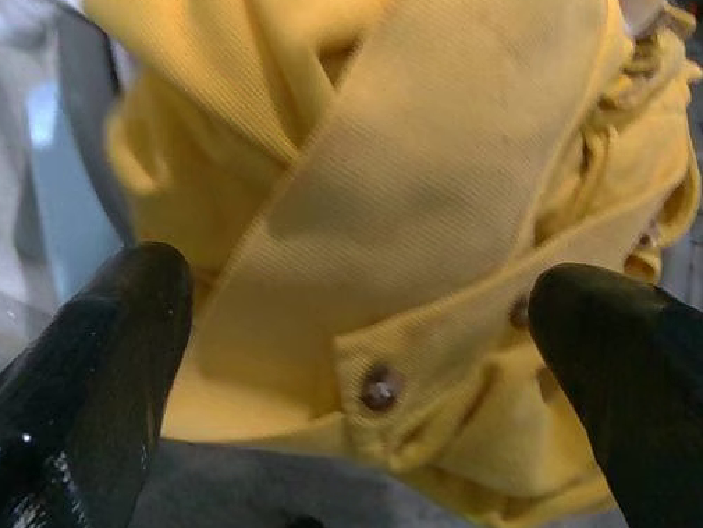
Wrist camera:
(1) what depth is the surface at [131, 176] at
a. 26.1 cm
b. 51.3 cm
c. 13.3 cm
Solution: c
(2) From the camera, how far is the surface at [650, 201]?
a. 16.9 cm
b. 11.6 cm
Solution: a
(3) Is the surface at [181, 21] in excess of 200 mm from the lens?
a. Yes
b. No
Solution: b
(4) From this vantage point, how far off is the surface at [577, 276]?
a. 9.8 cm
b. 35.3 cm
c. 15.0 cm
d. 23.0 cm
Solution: a
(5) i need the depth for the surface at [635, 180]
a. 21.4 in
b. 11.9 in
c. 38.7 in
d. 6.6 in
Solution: d
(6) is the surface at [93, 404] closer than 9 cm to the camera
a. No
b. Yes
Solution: b
